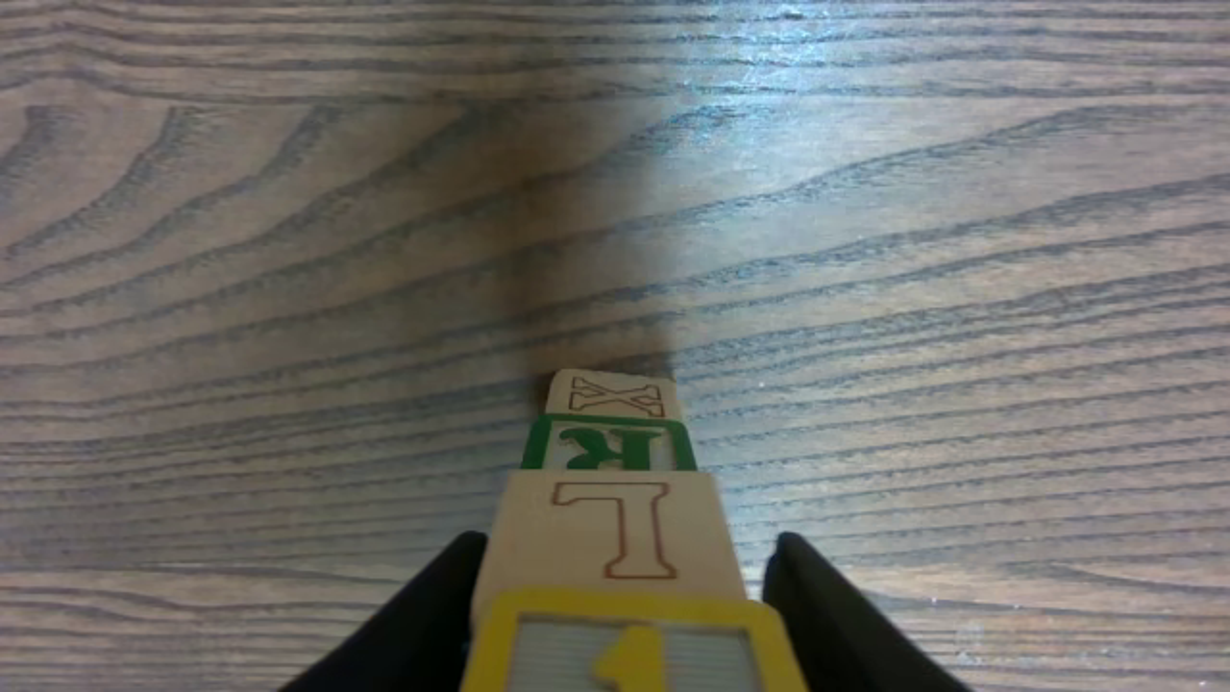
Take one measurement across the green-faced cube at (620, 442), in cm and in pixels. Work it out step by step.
Physical size ~ 2.9 cm
Edges: (529, 442), (688, 442)
Size in pixels = 688 - 529 = 159 px
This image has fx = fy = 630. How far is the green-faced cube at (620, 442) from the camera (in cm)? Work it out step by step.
Distance = focal length * physical size / size in pixels = 630 * 2.9 / 159 = 11.5 cm
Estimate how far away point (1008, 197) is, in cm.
14.0
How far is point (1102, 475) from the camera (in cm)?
16.4
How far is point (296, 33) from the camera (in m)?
0.13
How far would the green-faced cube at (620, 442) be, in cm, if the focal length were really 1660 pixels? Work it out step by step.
Distance = focal length * physical size / size in pixels = 1660 * 2.9 / 159 = 30.3 cm
